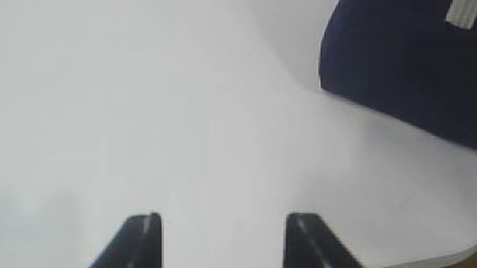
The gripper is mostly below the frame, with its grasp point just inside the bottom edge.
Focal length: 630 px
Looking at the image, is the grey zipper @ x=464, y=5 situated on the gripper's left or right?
right

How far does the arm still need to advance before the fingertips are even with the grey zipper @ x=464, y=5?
0.199 m

